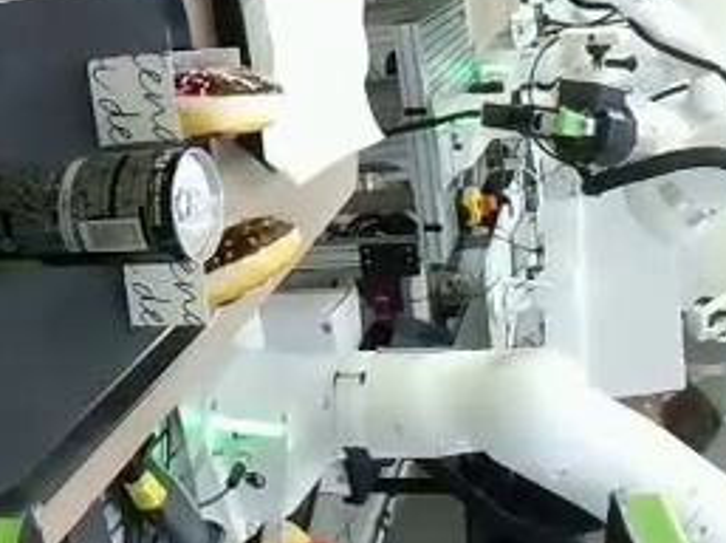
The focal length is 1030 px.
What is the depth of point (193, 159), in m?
0.46
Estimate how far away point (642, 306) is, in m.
2.45
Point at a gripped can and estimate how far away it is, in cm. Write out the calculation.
Pixel: (153, 199)
Edge pixels: (100, 154), (100, 255)
Size in the image = 255 − 154 = 101 px
True size ≈ 4.6 cm
Distance = focal length × true size / size in the image = 1030 × 4.6 / 101 = 46.9 cm
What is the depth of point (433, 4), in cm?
258.0
